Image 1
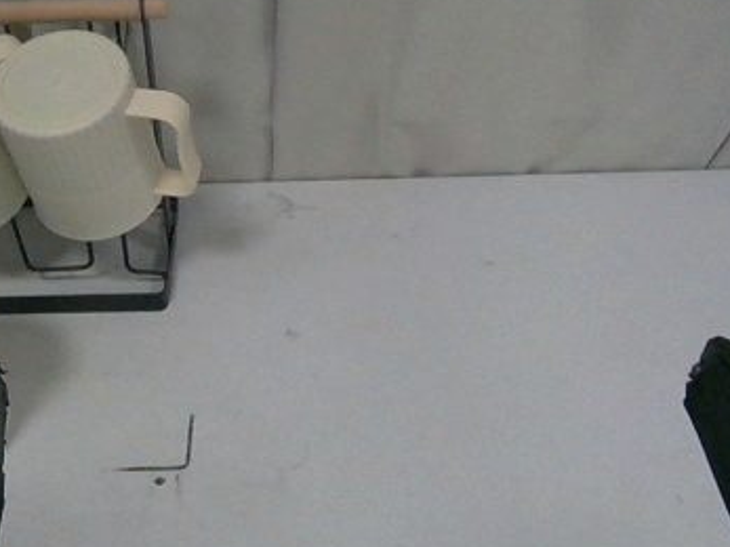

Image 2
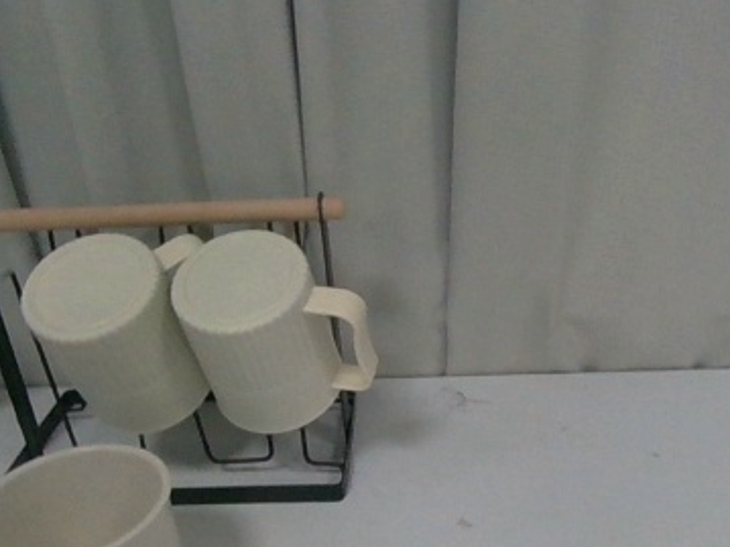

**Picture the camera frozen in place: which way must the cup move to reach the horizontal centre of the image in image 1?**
Right

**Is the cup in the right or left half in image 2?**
Left

